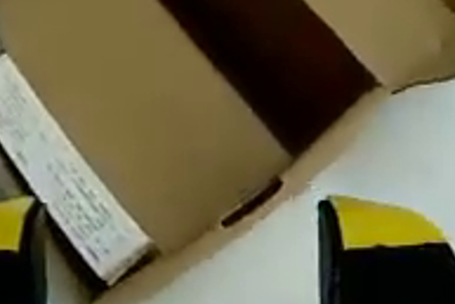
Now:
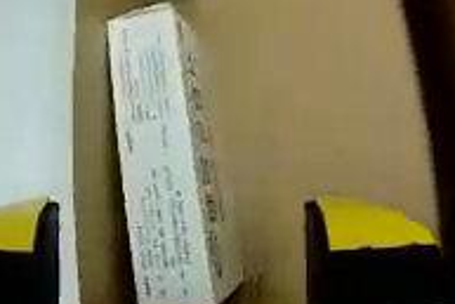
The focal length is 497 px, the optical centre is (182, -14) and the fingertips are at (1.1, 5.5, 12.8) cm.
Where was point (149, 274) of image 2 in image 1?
[88, 242]
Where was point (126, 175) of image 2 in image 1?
[30, 180]
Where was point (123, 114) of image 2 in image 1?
[6, 138]
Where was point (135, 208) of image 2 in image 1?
[49, 196]
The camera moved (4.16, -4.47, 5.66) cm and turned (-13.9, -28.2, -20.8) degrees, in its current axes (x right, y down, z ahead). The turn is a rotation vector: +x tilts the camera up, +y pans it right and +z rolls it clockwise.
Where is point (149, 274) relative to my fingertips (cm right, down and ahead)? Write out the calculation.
Same point in image 1: (88, 242)
Lens distortion: too large to triangulate
Estimated depth ≈ 15.3 cm
Right of the camera ≈ -1.1 cm
Down from the camera ≈ 10.1 cm
Offset = (right, down, depth) - fingertips = (-1.1, 10.1, 15.3) - (1.1, 5.5, 12.8) = (-2.2, 4.6, 2.5) cm
Between the fingers? no
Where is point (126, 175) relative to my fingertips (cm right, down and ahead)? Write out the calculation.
Same point in image 1: (30, 180)
Lens distortion: large, but it has little effect on this depth
Without the rotation = (30, 180) rotated by (13.9, 28.2, 20.8) degrees = (245, 28)
Shift in y = 28 - 175 = -147 px
Pixels from centre = 28 - (-14) = 42 px
Depth = (focal length · move down - pixels from centre · move ahead) / shift = (497 · (-4.47) - 42 · 5.66) / (-147) = (-2221.59 - 237.72) / (-147) = -2459.31 / (-147) = 16.7 cm
Right of the camera ≈ -2.0 cm
Down from the camera ≈ 6.7 cm
Offset = (right, down, depth) - fingertips = (-2.0, 6.7, 16.7) - (1.1, 5.5, 12.8) = (-3.1, 1.2, 3.9) cm
Between the fingers? no
